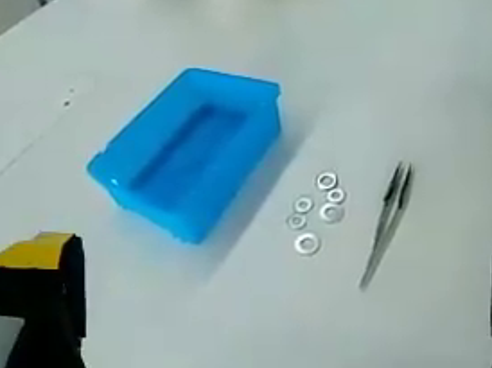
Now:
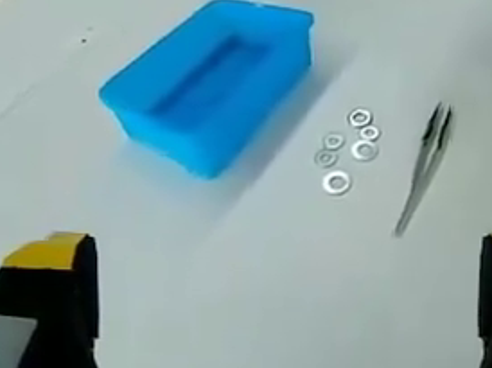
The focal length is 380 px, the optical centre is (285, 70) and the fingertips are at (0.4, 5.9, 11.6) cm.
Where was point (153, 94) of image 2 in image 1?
[137, 164]
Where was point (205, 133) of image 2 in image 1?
[187, 204]
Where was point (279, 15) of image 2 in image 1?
[248, 85]
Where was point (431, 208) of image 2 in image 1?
[392, 264]
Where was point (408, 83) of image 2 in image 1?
[375, 138]
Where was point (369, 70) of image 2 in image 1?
[335, 130]
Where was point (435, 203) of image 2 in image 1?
[396, 259]
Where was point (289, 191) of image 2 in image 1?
[265, 254]
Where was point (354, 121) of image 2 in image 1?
[321, 184]
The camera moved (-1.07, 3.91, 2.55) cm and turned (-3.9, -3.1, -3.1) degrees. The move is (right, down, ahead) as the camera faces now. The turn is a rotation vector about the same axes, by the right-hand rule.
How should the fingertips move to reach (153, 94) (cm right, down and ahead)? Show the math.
In image 1: (137, 164)
Lens distortion: too large to triangulate
Depth ~ 34.0 cm
Right of the camera ~ -12.3 cm
Down from the camera ~ 2.2 cm
Offset = (right, down, depth) - fingertips = (-12.3, 2.2, 34.0) - (0.4, 5.9, 11.6) = (-12.7, -3.7, 22.4) cm
Between the fingers? no
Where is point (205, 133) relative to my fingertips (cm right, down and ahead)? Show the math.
In image 1: (187, 204)
Lens distortion: too large to triangulate
Depth ~ 24.5 cm
Right of the camera ~ -5.3 cm
Down from the camera ~ 4.2 cm
Offset = (right, down, depth) - fingertips = (-5.3, 4.2, 24.5) - (0.4, 5.9, 11.6) = (-5.7, -1.7, 12.9) cm
Between the fingers? no
